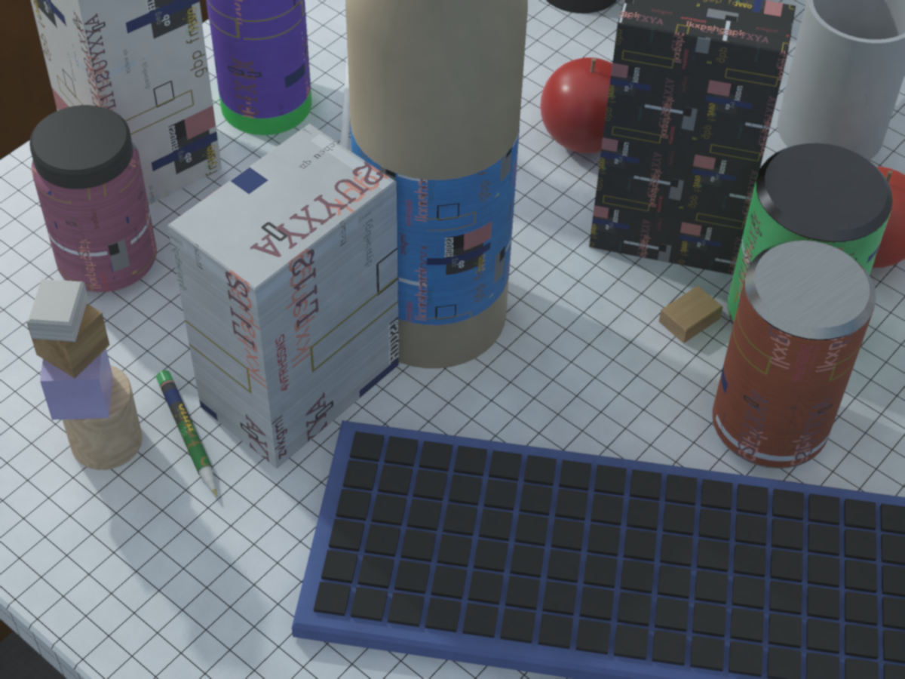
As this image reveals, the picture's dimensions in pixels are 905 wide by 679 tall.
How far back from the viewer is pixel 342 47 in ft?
3.56

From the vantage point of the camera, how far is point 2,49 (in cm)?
123.0

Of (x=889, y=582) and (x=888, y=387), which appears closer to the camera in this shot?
(x=889, y=582)

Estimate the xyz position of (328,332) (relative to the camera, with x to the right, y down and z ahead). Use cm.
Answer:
(-6.5, -0.4, 82.7)

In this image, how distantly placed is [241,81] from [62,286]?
0.26 m

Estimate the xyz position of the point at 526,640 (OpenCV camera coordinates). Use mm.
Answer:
(37, 150, 787)

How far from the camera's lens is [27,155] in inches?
39.96

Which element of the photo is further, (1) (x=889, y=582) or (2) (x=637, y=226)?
(2) (x=637, y=226)

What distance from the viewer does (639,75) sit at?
85.9 cm

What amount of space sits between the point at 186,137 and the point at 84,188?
0.11 meters

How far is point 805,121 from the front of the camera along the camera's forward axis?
100.5 centimetres

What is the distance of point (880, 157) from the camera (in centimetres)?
102.8

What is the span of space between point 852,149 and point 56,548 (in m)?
0.55

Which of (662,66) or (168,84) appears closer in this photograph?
(662,66)

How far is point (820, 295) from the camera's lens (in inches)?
31.20

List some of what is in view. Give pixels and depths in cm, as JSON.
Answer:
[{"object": "pen", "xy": [186, 428], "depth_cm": 87.3}, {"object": "jar", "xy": [93, 198], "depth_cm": 87.6}]

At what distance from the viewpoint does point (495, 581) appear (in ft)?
2.65

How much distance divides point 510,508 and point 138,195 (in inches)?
11.00
